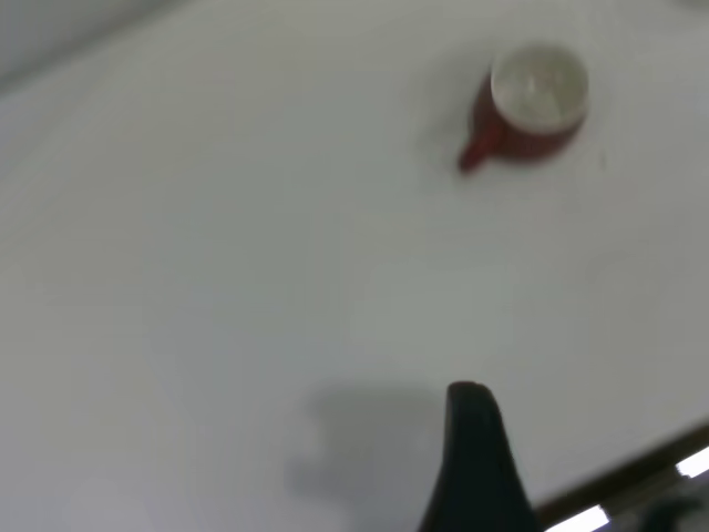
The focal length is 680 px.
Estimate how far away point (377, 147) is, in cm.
61.2
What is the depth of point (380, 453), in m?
0.561
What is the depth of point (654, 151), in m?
0.594
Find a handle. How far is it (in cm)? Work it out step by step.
Pixel: (485, 141)
Endpoints: (459, 167), (503, 124)
Size in pixels = sqrt((503 - 459)^2 + (167 - 124)^2) = 62 px
Physical size: about 4.8 cm
Depth = focal length * physical size / size in pixels = 680 * 4.8 / 62 = 52.6 cm
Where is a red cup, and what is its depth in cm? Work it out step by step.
Pixel: (530, 108)
Endpoints: (471, 114), (587, 90)
Size in pixels = sqrt((587 - 471)^2 + (114 - 90)^2) = 118 px
Physical size: about 9.7 cm
Depth = focal length * physical size / size in pixels = 680 * 9.7 / 118 = 55.9 cm
